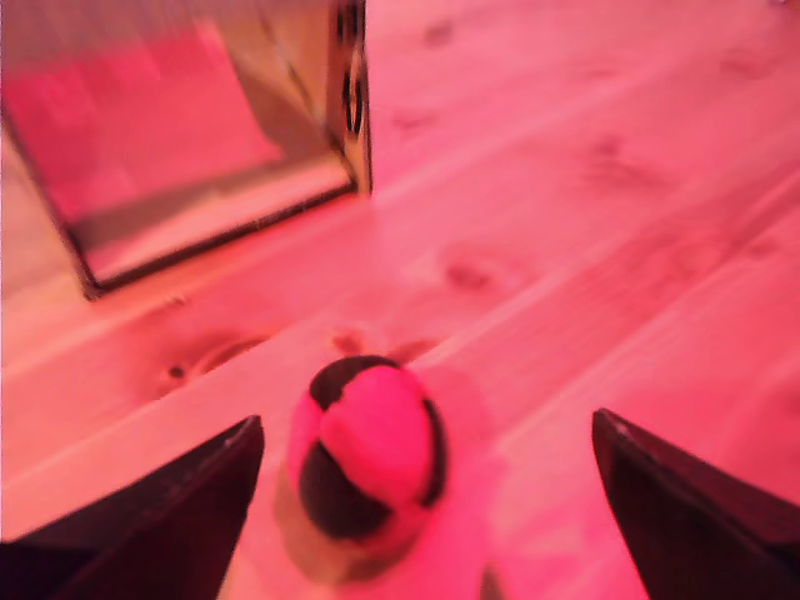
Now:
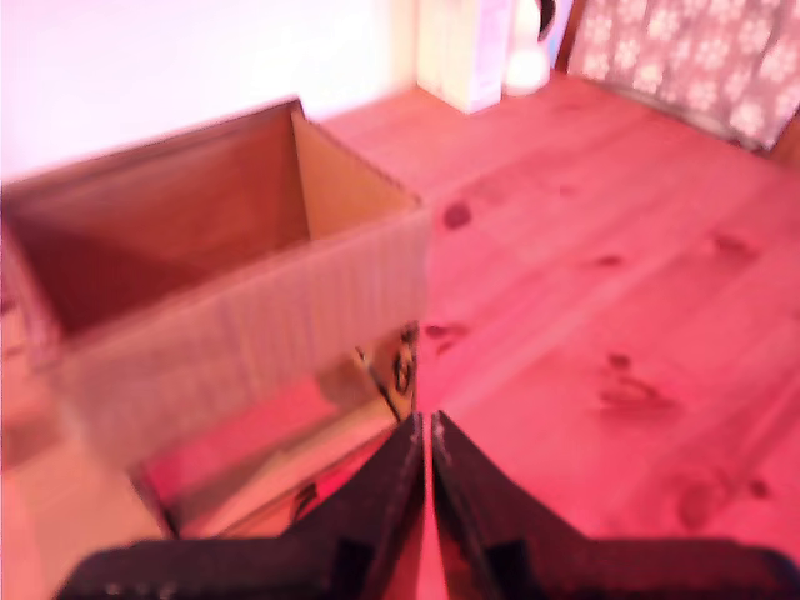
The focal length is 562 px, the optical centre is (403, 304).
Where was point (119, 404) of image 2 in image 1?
out of view
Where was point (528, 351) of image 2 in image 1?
[506, 137]
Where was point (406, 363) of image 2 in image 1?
[356, 75]
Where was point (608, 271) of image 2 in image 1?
[597, 80]
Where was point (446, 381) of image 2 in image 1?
[413, 158]
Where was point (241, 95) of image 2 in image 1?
out of view
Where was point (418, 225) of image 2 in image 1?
out of view
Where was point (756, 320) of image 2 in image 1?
[759, 123]
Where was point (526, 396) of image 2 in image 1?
[502, 172]
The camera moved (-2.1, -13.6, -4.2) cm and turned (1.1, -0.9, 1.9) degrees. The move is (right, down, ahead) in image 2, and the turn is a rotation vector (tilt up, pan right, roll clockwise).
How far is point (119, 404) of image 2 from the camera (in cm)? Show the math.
In image 1: out of view, so can't triangulate
Depth by eye ≈ 20.1 cm
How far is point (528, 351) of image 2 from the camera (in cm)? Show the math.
In image 1: (506, 137)
Lens distortion: small
Corrected for the turn = (506, 137) rotated by (-1.1, 0.9, -1.9) degrees = (509, 145)
Shift in y = 145 − 351 = -206 px
Pixels from centre = 145 − 304 = -159 px
Depth = (focal length × move down − pixels from centre × move ahead) ÷ shift = (562 × (-13.6) − (-159) × (-4.2)) ÷ (-206) = (-7643.2 − 667.8) ÷ (-206) = -8311 ÷ (-206) = 40.3 cm
